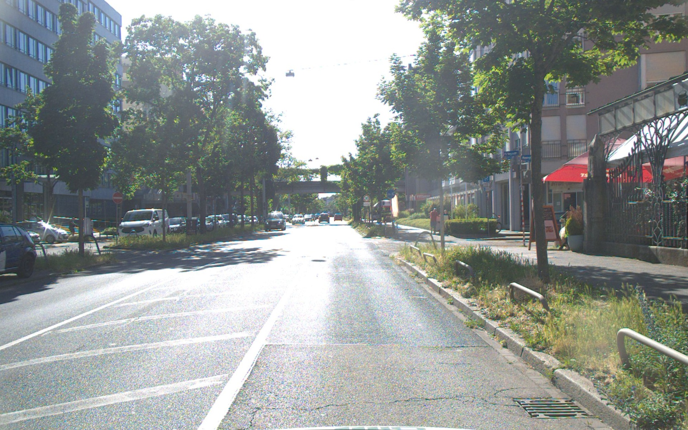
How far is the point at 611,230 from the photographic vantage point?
49.9 ft

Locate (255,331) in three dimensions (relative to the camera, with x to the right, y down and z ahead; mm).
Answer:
(-1258, 1525, 7731)

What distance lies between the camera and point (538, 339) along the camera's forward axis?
21.4 feet

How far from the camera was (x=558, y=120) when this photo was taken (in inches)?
1293

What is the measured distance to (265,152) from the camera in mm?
55099

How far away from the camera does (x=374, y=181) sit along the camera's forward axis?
133 feet

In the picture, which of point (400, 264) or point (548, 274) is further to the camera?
point (400, 264)

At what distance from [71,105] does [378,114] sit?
24.9 meters

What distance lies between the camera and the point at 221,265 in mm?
17450

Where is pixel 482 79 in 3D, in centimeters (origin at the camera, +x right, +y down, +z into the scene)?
(211, -201, 920)

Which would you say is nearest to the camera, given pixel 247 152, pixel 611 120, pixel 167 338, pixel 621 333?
pixel 621 333

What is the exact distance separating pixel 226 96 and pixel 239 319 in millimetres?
29725

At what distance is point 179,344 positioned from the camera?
22.6 feet

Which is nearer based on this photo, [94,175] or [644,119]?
[644,119]

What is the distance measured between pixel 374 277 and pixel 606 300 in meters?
6.77

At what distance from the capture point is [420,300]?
34.5ft

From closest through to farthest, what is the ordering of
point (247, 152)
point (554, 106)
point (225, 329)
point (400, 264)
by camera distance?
point (225, 329) < point (400, 264) < point (554, 106) < point (247, 152)

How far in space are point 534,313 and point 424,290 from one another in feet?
14.5

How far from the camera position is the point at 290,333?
7553 mm

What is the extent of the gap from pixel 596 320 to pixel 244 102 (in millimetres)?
34864

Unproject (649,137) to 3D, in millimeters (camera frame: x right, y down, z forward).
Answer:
(6831, -1610, 13158)

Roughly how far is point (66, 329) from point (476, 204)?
4017cm

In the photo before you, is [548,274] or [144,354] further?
[548,274]
